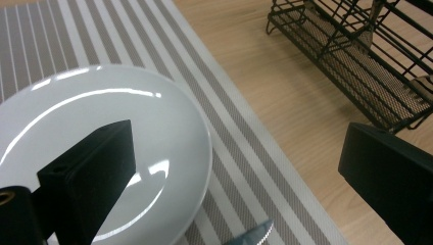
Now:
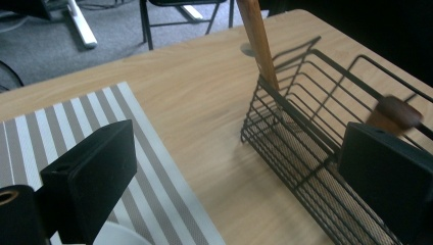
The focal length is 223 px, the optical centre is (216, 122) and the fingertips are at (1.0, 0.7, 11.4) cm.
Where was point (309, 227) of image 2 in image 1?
[329, 100]
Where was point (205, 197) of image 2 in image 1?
[230, 69]
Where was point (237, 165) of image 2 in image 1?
[261, 50]
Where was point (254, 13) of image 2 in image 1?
out of view
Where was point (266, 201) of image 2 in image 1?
[287, 78]
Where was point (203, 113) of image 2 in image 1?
[231, 10]
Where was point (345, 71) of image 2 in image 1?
out of view
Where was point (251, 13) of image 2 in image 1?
out of view
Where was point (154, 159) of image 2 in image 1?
[184, 38]
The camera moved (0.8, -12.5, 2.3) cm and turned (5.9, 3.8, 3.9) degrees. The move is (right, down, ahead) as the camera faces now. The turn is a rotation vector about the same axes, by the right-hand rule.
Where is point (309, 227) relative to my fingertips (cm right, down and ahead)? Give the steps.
In image 1: (329, 100)
Lens distortion: small
Without the rotation = (329, 100) rotated by (-5.9, -3.8, -3.9) degrees = (309, 116)
Disparity in y = 116 - 227 = -111 px
Pixels from centre = 116 - 122 = -6 px
Depth = (focal length · move down - pixels from centre · move ahead) / disparity = (223 · (-12.5) - (-6) · 2.3) / (-111) = (-2787.5 - (-13.8)) / (-111) = -2773.7 / (-111) = 25.0 cm
Right of the camera ≈ 10.6 cm
Down from the camera ≈ 11.9 cm
Offset = (right, down, depth) - fingertips = (10.6, 11.9, 25.0) - (1.0, 0.7, 11.4) = (9.6, 11.2, 13.6) cm
Is that point where the fingertips would close? no
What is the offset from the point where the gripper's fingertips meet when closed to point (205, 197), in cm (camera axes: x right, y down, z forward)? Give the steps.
In image 1: (230, 69)
Lens distortion: small
Without the rotation = (230, 69) rotated by (-5.9, -3.8, -3.9) degrees = (212, 93)
Disparity in y = 93 - 197 = -104 px
Pixels from centre = 93 - 122 = -29 px
Depth = (focal length · move down - pixels from centre · move ahead) / disparity = (223 · (-12.5) - (-29) · 2.3) / (-104) = (-2787.5 - (-66.7)) / (-104) = -2720.8 / (-104) = 26.2 cm
Right of the camera = (x - centre x) · depth / focal length = (205 - 216) · 26.2 / 223 = -1.3 cm
Down from the camera = (y - centre y) · depth / focal length = (197 - 122) · 26.2 / 223 = 8.8 cm
Offset = (right, down, depth) - fingertips = (-1.3, 8.8, 26.2) - (1.0, 0.7, 11.4) = (-2.3, 8.1, 14.8) cm
Is that point where the fingertips would close? no
